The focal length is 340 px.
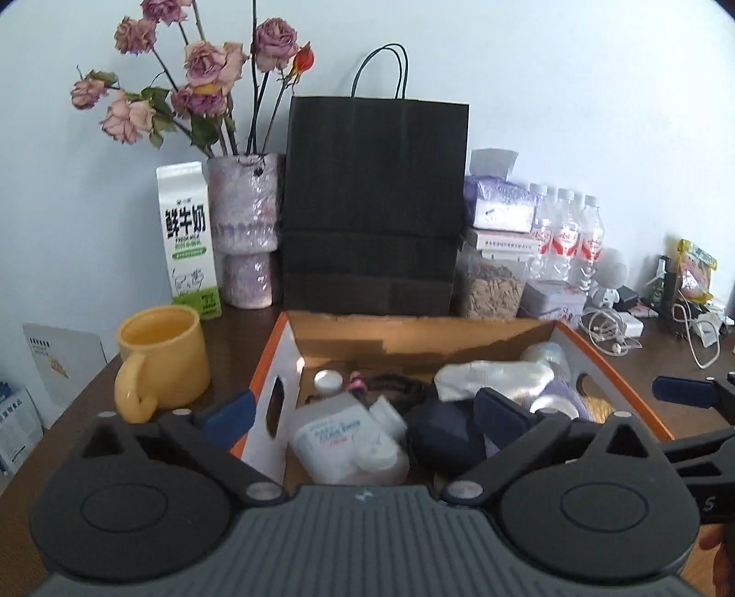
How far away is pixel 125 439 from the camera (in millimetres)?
66

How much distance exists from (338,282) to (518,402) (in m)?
0.323

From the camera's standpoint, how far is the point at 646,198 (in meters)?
0.532

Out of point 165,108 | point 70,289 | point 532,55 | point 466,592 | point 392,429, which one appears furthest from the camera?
point 70,289

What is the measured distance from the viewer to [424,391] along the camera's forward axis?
1.011ft

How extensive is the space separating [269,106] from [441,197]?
1.050 feet

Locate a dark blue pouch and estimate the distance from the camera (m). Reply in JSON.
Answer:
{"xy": [448, 436], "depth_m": 0.232}

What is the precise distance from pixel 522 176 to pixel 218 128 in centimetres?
50.2

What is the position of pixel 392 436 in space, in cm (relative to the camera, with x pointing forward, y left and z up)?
(24.0, -2.0, -9.6)

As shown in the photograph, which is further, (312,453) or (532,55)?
(532,55)

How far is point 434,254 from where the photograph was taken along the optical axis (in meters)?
0.481

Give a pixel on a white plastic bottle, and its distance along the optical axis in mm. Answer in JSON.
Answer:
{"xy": [342, 439], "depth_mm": 233}

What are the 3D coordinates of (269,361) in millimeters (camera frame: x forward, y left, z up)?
(280, 80, -46)

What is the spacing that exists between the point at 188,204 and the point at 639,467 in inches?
19.70

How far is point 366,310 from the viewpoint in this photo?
51.9cm

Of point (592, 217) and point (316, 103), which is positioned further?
point (592, 217)

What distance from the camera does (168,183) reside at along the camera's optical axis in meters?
0.393

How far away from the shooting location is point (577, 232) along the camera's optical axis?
0.531 m

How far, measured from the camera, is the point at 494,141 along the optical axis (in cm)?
51.2
